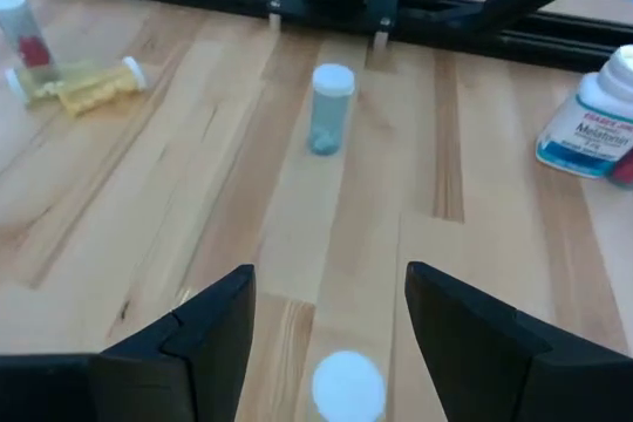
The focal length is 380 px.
1. Trimming the picture from its right side, which would disappear sooner: the white-capped bottle at (608, 115) or the blue bottle at (332, 75)?
the white-capped bottle
2. If this shot were displayed unmirrored, unlike a selfie preview, is the white-capped bottle at (608, 115) on the left or right of the blue bottle at (332, 75)?
right
